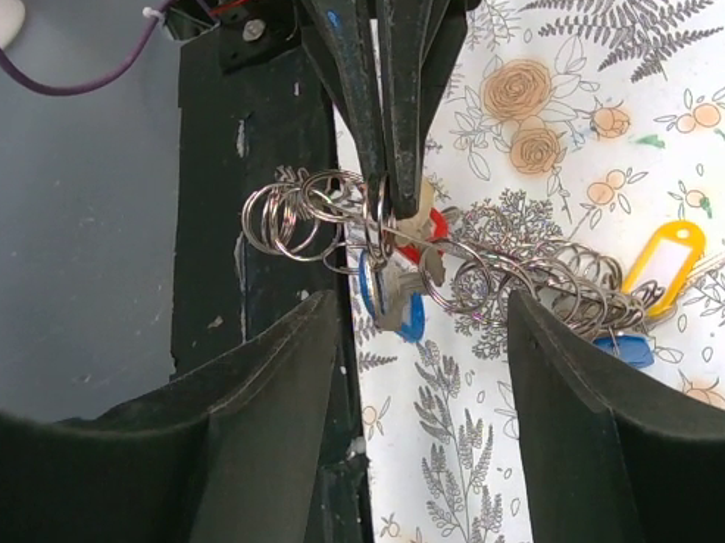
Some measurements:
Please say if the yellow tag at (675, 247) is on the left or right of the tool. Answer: In the photo, the yellow tag at (675, 247) is found to the right of the gripper.
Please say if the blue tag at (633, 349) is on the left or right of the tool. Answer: In the photo, the blue tag at (633, 349) is found to the right of the gripper.
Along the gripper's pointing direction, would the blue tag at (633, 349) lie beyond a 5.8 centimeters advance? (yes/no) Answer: No
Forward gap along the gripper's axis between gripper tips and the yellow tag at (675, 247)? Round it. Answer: The approach-axis offset between the TCP and the yellow tag at (675, 247) is 8 centimeters.
